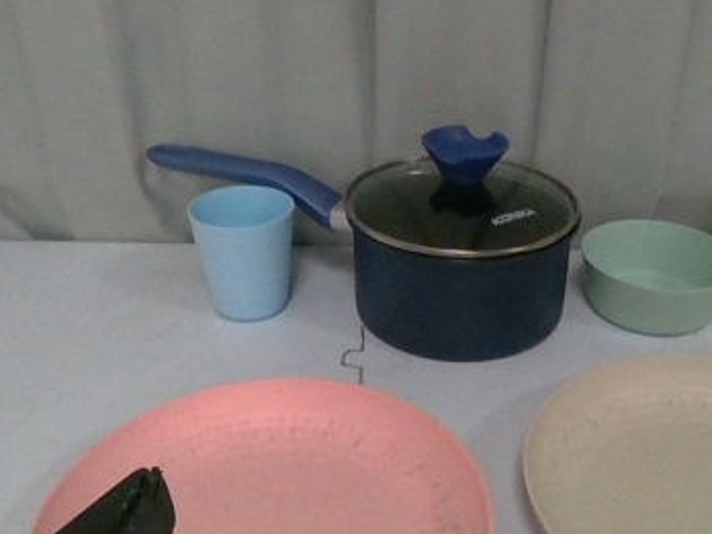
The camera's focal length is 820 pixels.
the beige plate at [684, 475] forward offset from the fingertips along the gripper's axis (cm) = 28
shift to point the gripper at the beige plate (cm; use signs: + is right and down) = +15, +25
